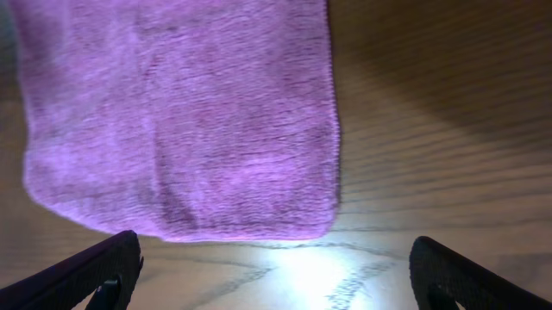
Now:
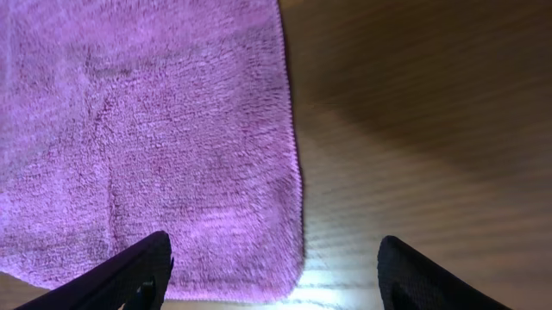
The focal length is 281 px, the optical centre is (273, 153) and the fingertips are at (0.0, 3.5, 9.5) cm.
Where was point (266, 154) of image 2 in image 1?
[305, 102]
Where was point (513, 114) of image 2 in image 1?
out of view
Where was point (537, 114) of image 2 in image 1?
out of view
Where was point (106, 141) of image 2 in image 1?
[154, 96]
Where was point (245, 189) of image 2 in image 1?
[284, 135]
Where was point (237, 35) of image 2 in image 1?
out of view
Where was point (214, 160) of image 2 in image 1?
[255, 109]
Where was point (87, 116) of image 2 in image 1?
[137, 72]
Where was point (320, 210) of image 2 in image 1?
[356, 156]
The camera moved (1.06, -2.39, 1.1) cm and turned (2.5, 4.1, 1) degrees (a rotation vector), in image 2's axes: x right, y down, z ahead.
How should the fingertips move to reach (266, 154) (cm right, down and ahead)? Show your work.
Match in image 1: (305, 102)
Lens distortion: small
Corrected for the turn = (305, 102) rotated by (-2.5, -4.1, -1) degrees = (284, 114)
Parallax in y = 114 - 154 = -40 px
Pixels from centre = 114 - 153 = -39 px
Depth = (focal length * move down - pixels from centre * move ahead) / parallax = (281 * (-2.39) - (-39) * 1.1) / (-40) = (-671.59 - (-42.9)) / (-40) = -628.69 / (-40) = 15.7 cm
Right of the camera = (x - centre x) * depth / focal length = (266 - 273) * 15.7 / 281 = -0.4 cm
Down from the camera = (y - centre y) * depth / focal length = (154 - 153) * 15.7 / 281 = 0.1 cm
Offset = (right, down, depth) - fingertips = (-0.4, 0.1, 15.7) - (0.0, 3.5, 9.5) = (-0.4, -3.4, 6.2) cm
Would the fingertips close on that exact spot? no
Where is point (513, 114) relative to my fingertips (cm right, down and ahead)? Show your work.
Match in image 1: out of view, so can't triangulate
Depth ~ 12.8 cm
Right of the camera ~ 11.1 cm
Down from the camera ~ -1.8 cm
Offset = (right, down, depth) - fingertips = (11.1, -1.8, 12.8) - (0.0, 3.5, 9.5) = (11.1, -5.3, 3.3) cm
Would the fingertips close on that exact spot? no
